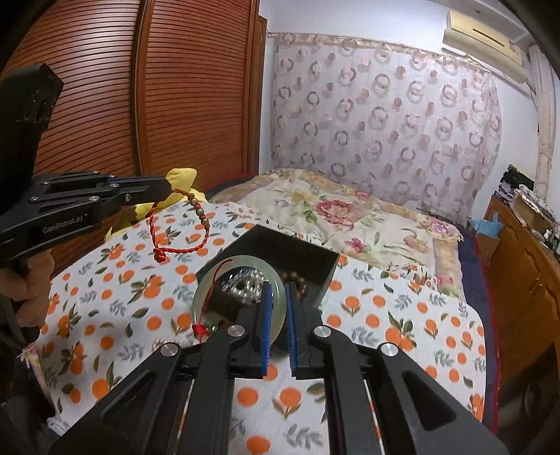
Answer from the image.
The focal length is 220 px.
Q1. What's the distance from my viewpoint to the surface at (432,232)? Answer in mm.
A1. Depth: 996 mm.

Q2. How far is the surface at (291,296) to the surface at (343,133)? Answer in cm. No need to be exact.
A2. My estimate is 207 cm.

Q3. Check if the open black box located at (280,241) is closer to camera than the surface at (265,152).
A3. Yes.

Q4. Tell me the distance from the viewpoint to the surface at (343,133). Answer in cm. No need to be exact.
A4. 181 cm, roughly.

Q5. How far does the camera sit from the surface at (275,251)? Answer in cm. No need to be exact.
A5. It's about 32 cm away.

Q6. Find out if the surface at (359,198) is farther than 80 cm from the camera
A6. Yes.

